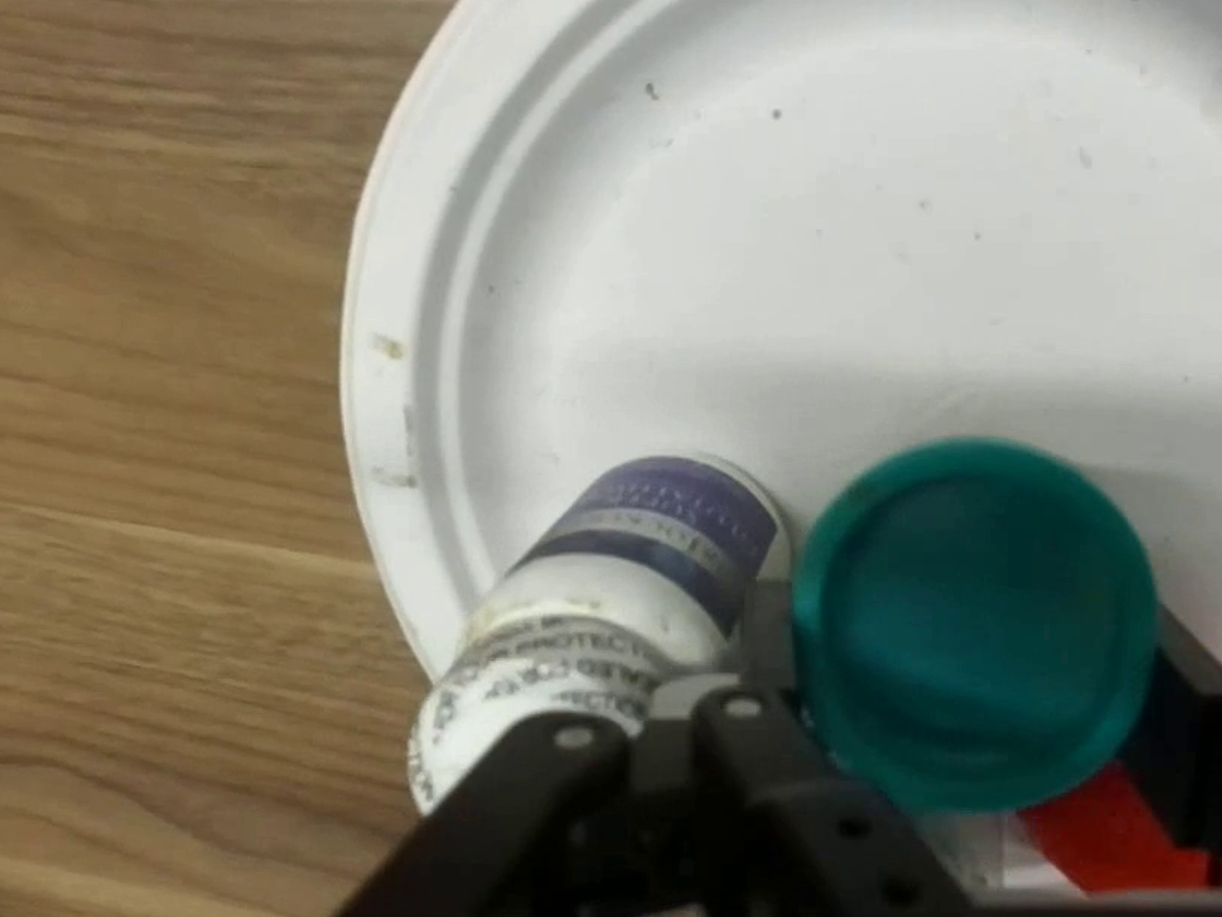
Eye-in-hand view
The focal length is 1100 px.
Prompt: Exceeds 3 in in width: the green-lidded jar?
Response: no

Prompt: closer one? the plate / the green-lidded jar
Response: the green-lidded jar

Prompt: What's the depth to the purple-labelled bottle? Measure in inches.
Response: 6.6 in

